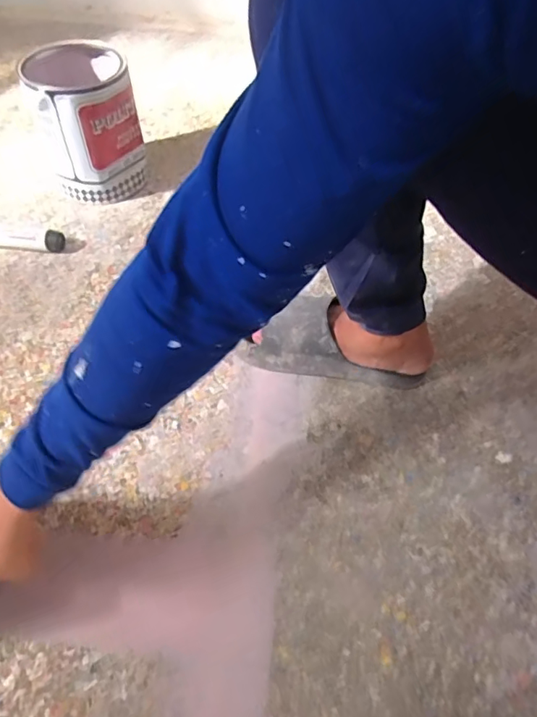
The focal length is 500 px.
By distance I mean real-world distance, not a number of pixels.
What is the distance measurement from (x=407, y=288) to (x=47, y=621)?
49.8 centimetres

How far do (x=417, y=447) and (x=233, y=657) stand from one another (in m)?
0.319

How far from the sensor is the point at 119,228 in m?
0.852

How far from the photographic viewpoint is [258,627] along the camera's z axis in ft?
1.659

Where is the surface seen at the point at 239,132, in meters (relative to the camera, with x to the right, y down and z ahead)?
(-0.015, -0.117, 0.260)

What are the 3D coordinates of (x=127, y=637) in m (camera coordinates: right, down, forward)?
(-0.140, 0.276, 0.494)

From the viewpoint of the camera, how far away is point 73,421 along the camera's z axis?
1.136 feet

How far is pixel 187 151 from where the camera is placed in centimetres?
99.1

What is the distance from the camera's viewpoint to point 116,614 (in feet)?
1.651

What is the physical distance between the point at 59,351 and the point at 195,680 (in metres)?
0.444

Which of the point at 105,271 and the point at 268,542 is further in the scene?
the point at 105,271

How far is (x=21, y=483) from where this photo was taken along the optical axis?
0.361 meters

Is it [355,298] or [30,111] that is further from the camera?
[30,111]

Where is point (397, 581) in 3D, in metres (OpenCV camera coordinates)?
(0.139, 0.241, 0.539)

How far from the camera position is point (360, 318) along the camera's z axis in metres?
0.551

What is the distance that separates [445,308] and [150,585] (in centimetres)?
56.4

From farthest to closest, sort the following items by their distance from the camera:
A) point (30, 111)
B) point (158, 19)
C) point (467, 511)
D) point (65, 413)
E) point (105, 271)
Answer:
point (158, 19) → point (30, 111) → point (105, 271) → point (467, 511) → point (65, 413)

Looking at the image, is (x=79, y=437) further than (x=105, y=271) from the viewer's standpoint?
No

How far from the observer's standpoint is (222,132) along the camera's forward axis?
27.6 centimetres

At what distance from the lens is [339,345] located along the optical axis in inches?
25.55

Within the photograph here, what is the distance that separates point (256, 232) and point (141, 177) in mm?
722

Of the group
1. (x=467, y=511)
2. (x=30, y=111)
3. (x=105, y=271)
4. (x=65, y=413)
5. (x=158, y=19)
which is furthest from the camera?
(x=158, y=19)

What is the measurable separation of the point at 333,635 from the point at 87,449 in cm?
32.7
